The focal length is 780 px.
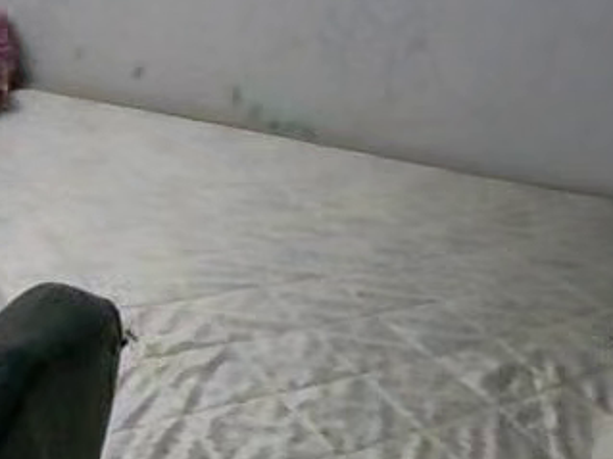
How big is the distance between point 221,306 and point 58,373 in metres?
0.81

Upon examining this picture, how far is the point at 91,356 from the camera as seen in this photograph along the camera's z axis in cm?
8.8

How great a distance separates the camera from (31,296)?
90 mm

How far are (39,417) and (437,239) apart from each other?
1044 millimetres

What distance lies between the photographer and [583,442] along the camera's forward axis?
730mm

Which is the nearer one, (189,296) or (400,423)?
(400,423)

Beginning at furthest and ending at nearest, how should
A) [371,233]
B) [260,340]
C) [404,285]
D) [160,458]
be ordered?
1. [371,233]
2. [404,285]
3. [260,340]
4. [160,458]

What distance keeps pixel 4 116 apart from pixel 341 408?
0.91 meters

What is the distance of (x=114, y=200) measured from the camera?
1.09 m

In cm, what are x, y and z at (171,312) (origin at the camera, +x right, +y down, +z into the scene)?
(-14.7, 9.1, 85.2)

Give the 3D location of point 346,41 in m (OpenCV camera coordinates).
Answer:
(0.069, -0.321, 1.355)

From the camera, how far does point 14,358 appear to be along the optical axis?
0.07 m

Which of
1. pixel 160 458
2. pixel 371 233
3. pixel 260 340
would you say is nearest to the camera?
pixel 160 458

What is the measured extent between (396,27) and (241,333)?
0.70 m

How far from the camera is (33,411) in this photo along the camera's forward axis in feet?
0.23

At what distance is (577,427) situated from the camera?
749 mm

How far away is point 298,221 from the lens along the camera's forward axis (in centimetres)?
109.9

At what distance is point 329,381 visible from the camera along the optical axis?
2.534 feet

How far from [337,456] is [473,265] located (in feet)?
1.43

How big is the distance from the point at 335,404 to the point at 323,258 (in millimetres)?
296

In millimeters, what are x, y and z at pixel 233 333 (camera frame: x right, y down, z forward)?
(-78, 110, 827)
